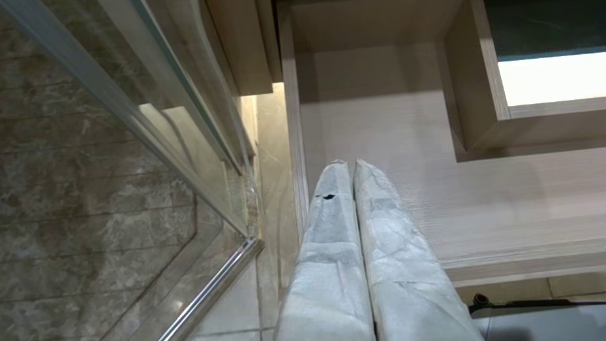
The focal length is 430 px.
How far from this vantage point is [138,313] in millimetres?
453

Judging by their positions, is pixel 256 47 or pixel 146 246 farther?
pixel 146 246

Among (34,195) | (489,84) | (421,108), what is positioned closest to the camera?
(489,84)

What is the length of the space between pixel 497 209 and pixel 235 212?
25.5 cm

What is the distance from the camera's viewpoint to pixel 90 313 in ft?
1.48

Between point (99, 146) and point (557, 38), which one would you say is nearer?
point (557, 38)

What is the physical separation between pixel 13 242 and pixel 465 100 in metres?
0.50

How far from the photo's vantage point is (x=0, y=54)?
0.56 meters

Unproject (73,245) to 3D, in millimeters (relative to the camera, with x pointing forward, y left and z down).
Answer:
(476, 257, 84)

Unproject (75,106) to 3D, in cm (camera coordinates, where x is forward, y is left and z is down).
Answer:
(54.0, 28.3, -7.9)

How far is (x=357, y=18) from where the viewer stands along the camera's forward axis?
0.39 m

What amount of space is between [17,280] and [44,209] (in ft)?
0.27

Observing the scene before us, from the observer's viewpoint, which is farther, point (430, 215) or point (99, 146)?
point (99, 146)

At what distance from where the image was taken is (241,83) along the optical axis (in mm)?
428

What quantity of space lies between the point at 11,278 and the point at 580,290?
63.3cm

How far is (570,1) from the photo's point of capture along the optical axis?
0.45 m

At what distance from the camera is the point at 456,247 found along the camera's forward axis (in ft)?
1.24

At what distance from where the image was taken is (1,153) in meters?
0.51

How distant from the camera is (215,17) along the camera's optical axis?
34.6cm

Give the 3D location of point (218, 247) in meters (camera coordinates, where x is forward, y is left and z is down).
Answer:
(0.481, 0.097, 0.087)

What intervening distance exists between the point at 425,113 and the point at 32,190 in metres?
0.45

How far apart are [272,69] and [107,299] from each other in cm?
30.2

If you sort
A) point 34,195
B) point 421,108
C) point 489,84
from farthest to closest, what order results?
point 34,195 → point 421,108 → point 489,84
